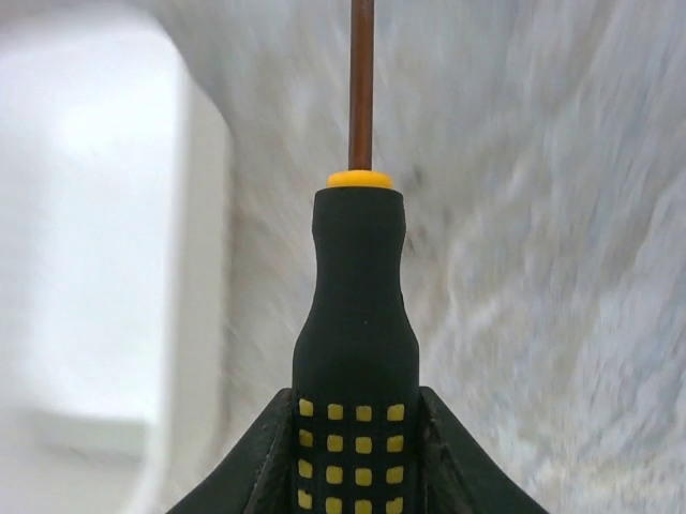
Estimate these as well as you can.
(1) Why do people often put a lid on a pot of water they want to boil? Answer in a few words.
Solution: To heat it faster
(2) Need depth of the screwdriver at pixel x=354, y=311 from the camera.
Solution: 7.7 cm
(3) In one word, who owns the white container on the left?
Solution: Unknown
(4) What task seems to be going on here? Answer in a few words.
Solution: Gripping a screwdriver
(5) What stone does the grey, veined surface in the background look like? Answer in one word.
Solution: Marble
